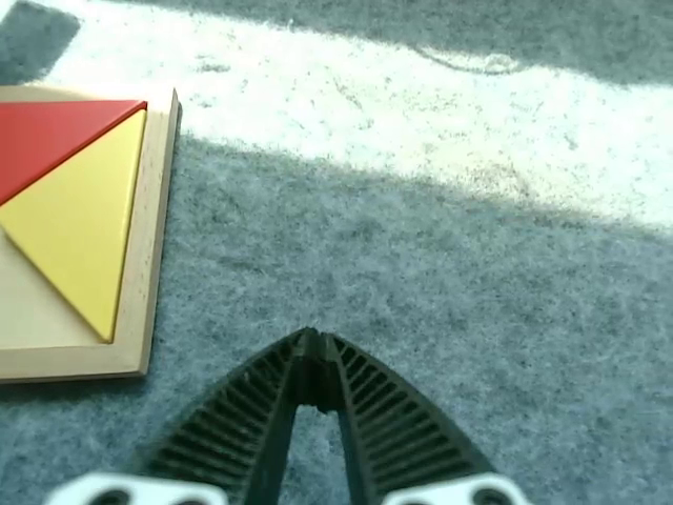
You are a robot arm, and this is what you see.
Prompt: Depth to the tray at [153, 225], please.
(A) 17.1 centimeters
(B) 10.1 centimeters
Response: (A)

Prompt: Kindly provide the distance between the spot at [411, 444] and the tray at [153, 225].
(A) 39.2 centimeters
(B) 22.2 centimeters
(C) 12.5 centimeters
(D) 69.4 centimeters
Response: (C)

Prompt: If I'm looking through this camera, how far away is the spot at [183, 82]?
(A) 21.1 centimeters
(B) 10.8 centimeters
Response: (A)

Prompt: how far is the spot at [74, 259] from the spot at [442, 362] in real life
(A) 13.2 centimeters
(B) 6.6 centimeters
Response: (A)

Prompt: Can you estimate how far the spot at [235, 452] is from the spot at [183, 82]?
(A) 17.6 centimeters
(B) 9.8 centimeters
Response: (A)

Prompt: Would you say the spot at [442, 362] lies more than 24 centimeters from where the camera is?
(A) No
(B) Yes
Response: (A)

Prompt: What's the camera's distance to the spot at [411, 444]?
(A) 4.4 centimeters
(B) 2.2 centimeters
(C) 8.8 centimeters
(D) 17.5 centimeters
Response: (C)

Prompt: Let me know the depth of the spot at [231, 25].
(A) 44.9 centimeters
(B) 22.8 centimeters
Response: (B)

